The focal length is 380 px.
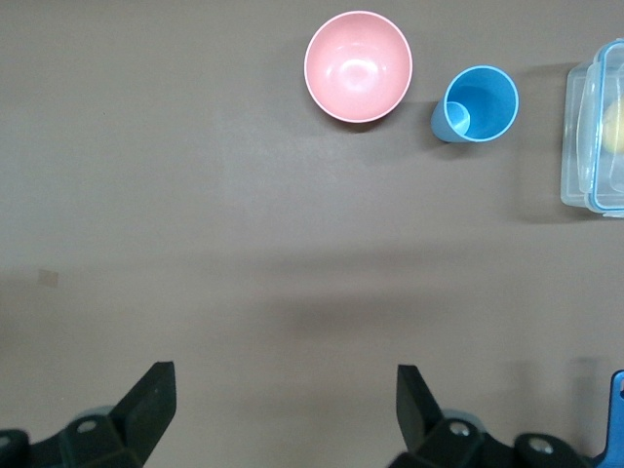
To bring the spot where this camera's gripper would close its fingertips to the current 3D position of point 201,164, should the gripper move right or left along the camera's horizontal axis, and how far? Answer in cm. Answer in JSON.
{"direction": "left", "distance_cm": 15.3}

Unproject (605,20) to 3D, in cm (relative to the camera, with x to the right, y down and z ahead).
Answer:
(39.8, -29.3, 51.2)

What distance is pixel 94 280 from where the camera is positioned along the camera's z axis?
56.7 cm

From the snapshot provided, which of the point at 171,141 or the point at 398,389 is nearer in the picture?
the point at 398,389

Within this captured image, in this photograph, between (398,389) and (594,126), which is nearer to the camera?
(398,389)

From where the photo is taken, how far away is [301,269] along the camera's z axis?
0.558 m

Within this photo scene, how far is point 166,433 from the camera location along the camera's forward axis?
591mm

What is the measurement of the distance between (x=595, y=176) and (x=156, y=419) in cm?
53.4

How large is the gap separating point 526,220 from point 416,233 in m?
0.159

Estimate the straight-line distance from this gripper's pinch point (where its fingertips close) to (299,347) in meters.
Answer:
0.421

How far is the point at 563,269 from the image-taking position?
0.549 meters

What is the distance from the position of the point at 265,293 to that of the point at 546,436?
1.590 ft

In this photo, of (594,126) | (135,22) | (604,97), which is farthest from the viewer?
(135,22)

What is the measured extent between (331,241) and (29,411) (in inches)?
21.59

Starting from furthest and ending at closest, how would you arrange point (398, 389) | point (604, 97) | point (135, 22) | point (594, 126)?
point (135, 22)
point (604, 97)
point (594, 126)
point (398, 389)

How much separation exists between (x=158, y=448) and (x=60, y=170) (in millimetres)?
456

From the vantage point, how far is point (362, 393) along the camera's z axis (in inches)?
22.66

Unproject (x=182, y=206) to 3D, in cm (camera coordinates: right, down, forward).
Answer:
(-19.3, -4.3, 55.2)

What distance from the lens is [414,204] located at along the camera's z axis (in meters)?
0.544

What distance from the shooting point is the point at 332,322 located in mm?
565

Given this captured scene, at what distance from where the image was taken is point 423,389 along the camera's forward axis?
0.417 ft

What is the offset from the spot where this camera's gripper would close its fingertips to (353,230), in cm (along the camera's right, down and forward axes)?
(6.7, -6.7, 38.6)

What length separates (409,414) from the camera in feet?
0.423

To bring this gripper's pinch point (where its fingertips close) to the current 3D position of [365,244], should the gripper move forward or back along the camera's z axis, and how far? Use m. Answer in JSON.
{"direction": "forward", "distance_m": 0.388}

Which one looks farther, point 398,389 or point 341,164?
point 341,164

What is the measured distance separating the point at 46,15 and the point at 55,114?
0.447 ft

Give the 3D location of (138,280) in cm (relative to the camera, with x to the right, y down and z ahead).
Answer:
(-26.4, 6.7, 56.6)
